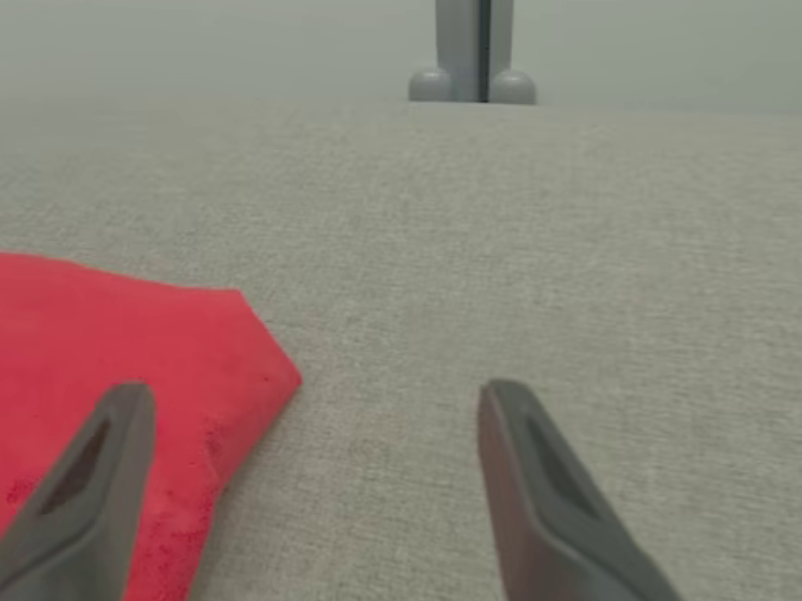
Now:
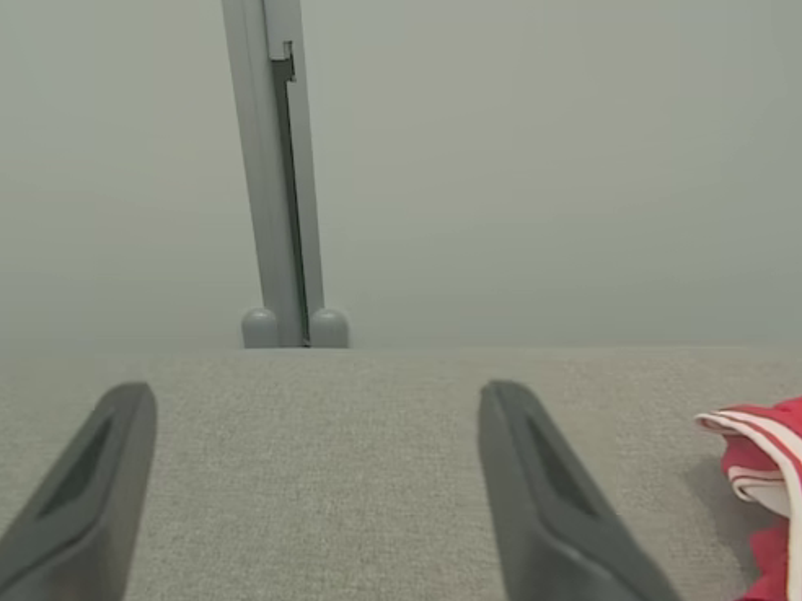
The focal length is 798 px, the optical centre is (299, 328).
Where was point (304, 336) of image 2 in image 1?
[483, 99]
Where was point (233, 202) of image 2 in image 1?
out of view
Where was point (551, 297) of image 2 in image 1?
out of view
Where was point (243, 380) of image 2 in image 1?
[431, 134]
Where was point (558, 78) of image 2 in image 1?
out of view
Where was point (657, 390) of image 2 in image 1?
out of view
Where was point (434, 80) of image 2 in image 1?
out of view
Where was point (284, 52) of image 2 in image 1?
out of view
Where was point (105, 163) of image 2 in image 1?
out of view
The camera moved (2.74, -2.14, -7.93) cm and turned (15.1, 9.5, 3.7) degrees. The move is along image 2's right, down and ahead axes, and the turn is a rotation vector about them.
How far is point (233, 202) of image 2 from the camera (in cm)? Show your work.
Same point in image 1: out of view, so can't triangulate
Estimated depth: about 79.0 cm
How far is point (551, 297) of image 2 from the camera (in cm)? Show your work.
Same point in image 1: out of view, so can't triangulate
Estimated depth: about 77.4 cm
